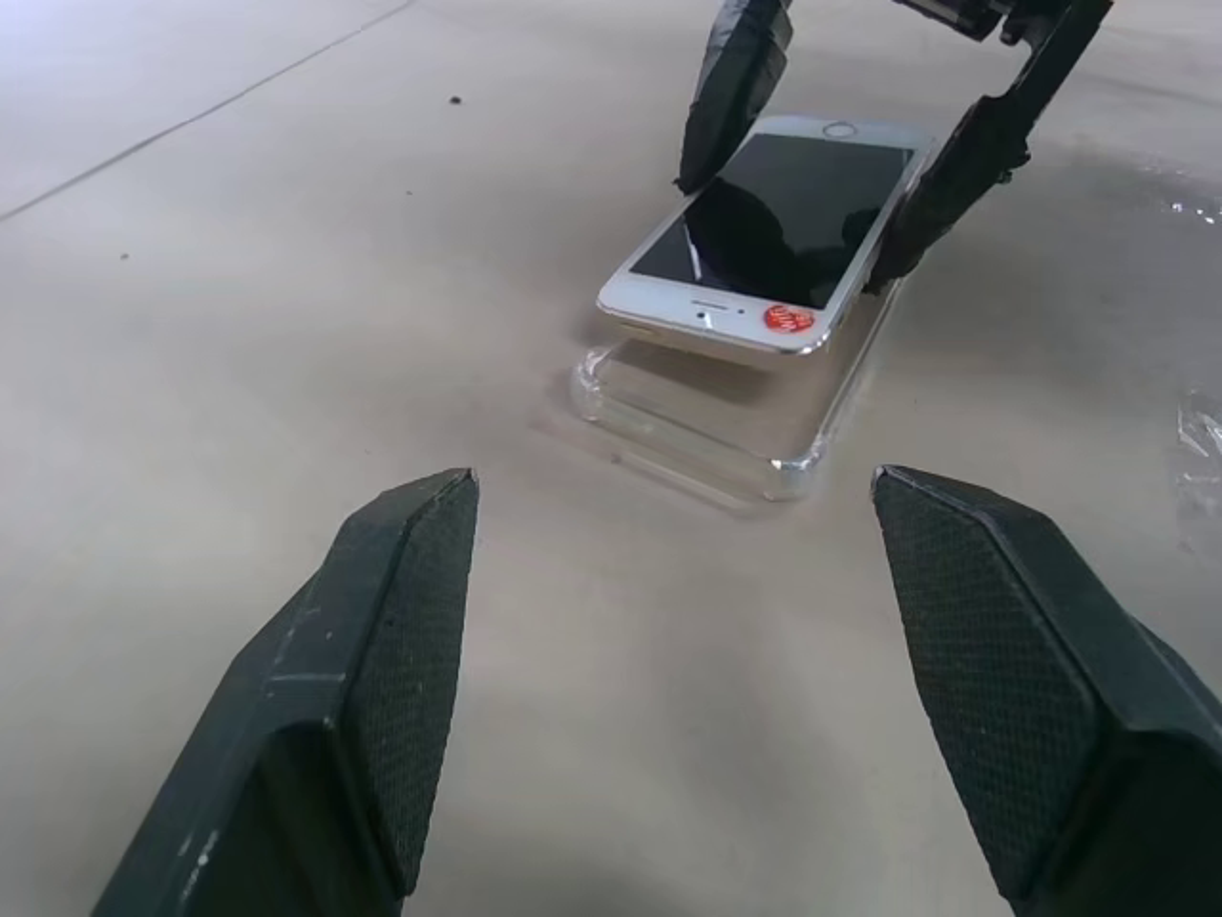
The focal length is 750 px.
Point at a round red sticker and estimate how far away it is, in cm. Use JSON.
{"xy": [787, 319], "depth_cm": 16.2}
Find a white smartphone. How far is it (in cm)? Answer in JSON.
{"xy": [749, 276], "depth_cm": 17.7}
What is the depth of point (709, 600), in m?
0.14
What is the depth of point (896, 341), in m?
0.20
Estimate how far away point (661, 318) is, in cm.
16.9
